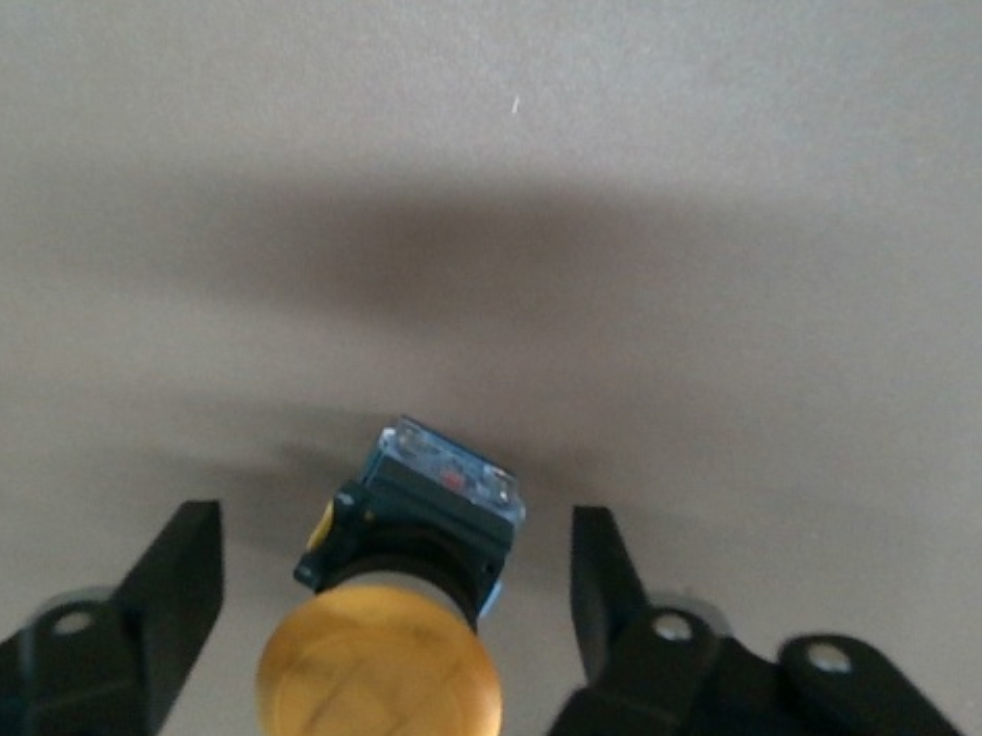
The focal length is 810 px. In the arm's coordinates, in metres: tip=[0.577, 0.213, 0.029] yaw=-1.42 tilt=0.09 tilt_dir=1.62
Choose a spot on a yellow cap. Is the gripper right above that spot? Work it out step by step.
Yellow cap: pixel (370, 664)
Where the gripper would land: (402, 542)
Offset right in the picture: about 0.002 m
Offset up in the picture: about 0.005 m, after correcting for the viewing angle (in raw pixels, the point is below the landing spot)
Picture right, in the arm's axes = (cos(yaw), sin(yaw)) = (cos(-1.42), sin(-1.42)) = (0.150, -0.989)
Picture up, in the arm's axes = (-sin(yaw), cos(yaw)) = (0.989, 0.150)
Move = offset right * picture right + offset up * picture up = 0.002 * (0.150, -0.989) + 0.005 * (0.989, 0.150) = (0.005, -0.001) m
New position = tip + move = (0.577, 0.213) + (0.005, -0.001) = (0.582, 0.212) m
Distance to move = sqrt(0.005^2 + (-0.001)^2) = 0.005 m
Lined up (within 0.02 m)? 0.005 < 0.02, so yes
